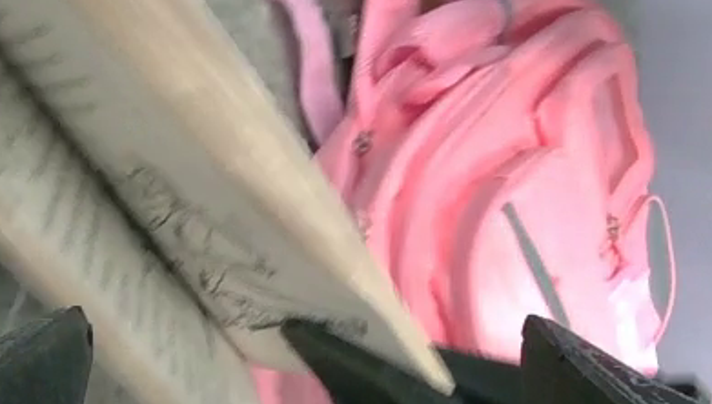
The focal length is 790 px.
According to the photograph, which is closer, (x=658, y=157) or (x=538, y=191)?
(x=538, y=191)

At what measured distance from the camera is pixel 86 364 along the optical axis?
145mm

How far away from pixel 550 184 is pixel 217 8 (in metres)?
0.205

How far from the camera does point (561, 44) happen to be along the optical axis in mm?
526

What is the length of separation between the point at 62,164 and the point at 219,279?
0.217 feet

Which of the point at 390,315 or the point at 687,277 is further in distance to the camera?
the point at 687,277

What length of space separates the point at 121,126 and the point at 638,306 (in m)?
0.445

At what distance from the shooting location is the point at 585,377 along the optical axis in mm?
111

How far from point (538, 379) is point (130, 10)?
11.1cm

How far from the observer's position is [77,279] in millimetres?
179

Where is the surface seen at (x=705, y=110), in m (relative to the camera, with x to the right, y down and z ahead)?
(0.413, -0.108, 0.943)

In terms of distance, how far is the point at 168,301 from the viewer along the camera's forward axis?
0.231 meters

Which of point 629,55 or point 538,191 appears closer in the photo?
point 538,191

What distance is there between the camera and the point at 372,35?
49.3cm

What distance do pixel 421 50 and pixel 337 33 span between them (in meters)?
0.054

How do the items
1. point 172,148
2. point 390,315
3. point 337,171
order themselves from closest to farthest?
point 172,148, point 390,315, point 337,171

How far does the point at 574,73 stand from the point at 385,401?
1.048ft

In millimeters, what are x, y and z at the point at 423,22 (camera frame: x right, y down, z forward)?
(41, -109, 487)

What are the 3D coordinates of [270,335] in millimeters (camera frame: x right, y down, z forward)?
(-30, 47, 272)

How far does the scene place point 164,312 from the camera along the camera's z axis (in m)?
0.224

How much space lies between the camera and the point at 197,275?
24.6 cm

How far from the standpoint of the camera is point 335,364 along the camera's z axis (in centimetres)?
25.9

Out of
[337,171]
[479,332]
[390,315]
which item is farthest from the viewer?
[337,171]
